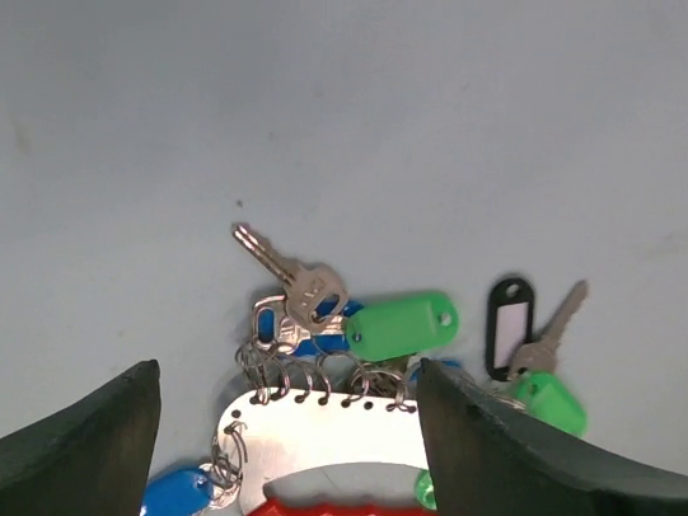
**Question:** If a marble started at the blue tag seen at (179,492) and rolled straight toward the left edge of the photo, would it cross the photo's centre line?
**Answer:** no

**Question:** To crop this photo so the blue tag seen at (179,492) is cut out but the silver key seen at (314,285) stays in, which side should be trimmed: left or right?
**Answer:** left

